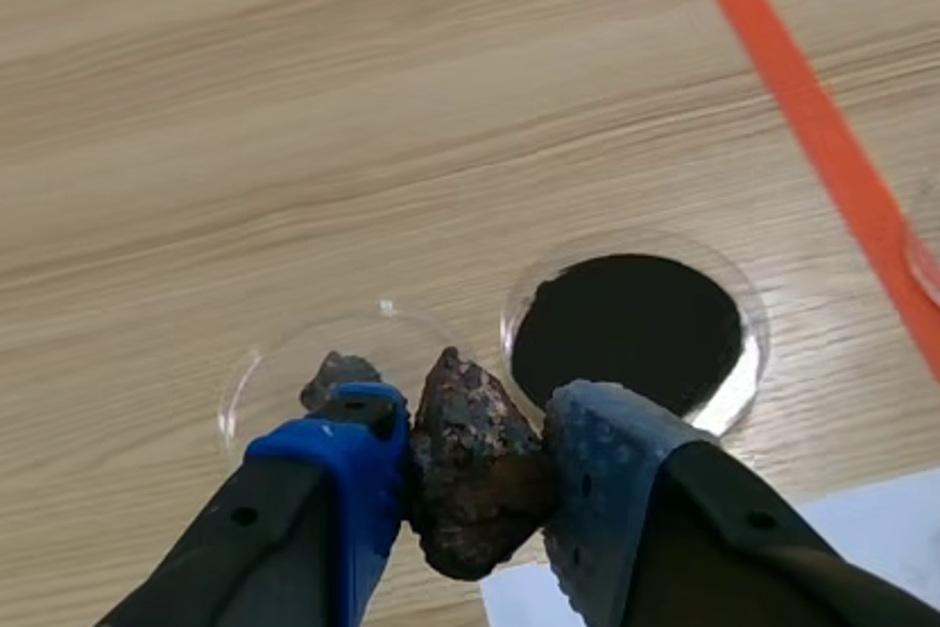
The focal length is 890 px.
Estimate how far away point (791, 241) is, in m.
0.321
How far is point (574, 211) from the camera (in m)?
0.343
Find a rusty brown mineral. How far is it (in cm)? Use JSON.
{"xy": [476, 460], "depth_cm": 13.7}
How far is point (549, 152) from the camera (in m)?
0.360
